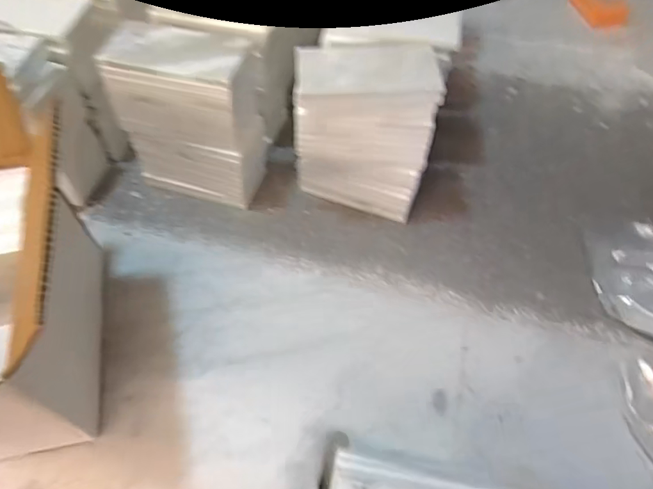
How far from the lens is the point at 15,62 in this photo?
0.524 m

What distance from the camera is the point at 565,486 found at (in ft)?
1.576

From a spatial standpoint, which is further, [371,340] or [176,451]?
[371,340]

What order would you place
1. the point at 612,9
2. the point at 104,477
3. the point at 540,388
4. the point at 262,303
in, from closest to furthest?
the point at 104,477, the point at 540,388, the point at 262,303, the point at 612,9

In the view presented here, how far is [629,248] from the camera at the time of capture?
60.6 centimetres

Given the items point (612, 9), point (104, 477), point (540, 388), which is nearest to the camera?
point (104, 477)

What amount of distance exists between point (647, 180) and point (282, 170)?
1.683 ft

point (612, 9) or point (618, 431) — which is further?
point (612, 9)

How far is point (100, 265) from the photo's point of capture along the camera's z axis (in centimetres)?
58.0

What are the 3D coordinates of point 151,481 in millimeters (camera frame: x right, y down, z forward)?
(-163, 221, 459)

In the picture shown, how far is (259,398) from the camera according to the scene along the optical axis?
1.667ft

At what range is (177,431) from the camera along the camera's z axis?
0.484m

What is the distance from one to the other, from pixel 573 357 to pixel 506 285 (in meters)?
0.113

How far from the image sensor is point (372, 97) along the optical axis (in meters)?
0.513

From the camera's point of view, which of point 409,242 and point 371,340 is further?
point 409,242

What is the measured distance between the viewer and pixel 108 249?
61.2 centimetres

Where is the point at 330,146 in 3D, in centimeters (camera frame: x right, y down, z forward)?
(0.5, -11.6, 58.3)

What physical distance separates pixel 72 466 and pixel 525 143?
0.694 meters

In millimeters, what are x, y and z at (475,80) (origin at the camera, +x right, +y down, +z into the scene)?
(243, -267, 803)

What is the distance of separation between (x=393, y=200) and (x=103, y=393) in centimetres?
39.8

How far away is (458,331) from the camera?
555mm

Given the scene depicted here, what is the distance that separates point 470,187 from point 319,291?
10.39 inches

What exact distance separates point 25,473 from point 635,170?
82.7cm
